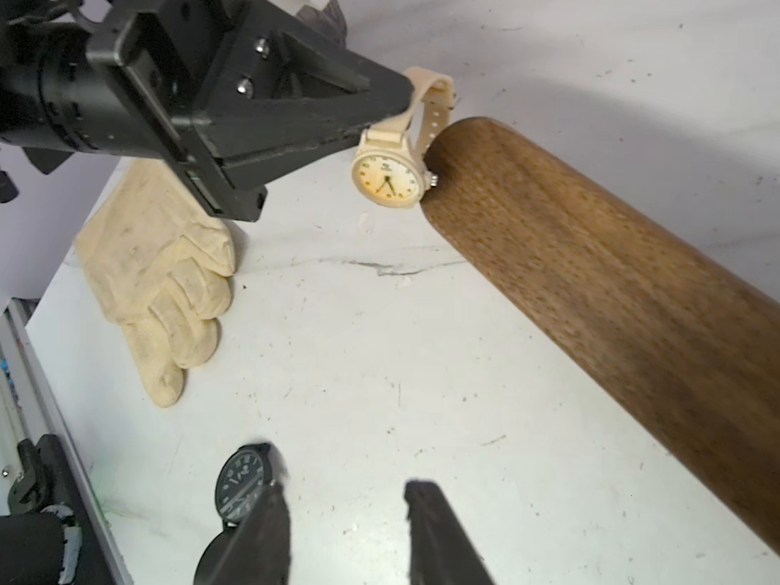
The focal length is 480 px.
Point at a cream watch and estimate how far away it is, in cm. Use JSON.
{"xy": [389, 180], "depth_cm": 18.9}
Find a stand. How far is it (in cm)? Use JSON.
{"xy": [665, 323], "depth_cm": 14.1}
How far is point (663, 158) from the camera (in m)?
0.234
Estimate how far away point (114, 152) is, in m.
0.214
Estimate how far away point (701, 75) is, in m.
0.236
